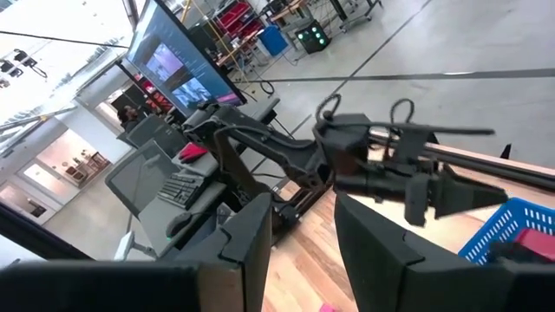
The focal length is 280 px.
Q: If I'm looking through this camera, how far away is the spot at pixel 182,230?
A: 105.2cm.
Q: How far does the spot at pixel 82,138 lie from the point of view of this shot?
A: 484.8cm.
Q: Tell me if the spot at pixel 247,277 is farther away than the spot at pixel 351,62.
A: No.
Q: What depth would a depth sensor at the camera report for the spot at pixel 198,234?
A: 110.7cm.
